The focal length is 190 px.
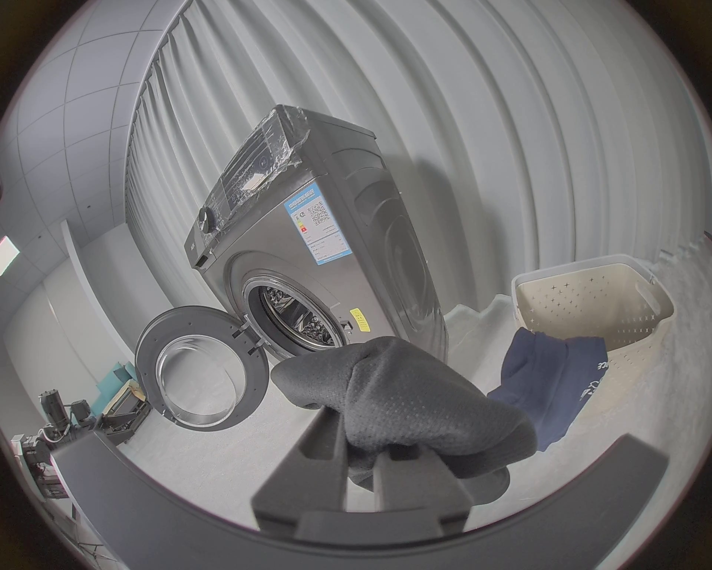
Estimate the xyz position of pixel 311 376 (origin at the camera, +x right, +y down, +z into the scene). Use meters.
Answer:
(-0.022, 0.044, 0.085)

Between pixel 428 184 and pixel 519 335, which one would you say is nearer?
pixel 519 335

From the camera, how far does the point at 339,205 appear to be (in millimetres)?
251

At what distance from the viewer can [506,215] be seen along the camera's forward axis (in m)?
0.59

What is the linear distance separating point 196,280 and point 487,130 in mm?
2445

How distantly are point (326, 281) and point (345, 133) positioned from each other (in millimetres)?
298

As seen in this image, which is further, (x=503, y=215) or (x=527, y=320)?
(x=503, y=215)

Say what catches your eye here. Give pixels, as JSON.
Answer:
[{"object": "black garment", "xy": [415, 402]}]

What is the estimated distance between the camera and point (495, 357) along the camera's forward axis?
59.0 cm

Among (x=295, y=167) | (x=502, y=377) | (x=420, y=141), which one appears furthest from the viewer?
(x=420, y=141)

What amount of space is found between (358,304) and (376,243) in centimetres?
10.9

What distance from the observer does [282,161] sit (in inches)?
8.51

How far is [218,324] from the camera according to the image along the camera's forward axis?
1.655ft

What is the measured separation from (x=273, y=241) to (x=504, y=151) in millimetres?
743

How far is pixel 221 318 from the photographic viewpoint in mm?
510

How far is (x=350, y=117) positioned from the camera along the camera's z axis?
1.807ft

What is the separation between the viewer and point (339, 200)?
0.25 metres

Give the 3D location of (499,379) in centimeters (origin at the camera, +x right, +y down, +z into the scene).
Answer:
(48.0, 32.1, 51.5)
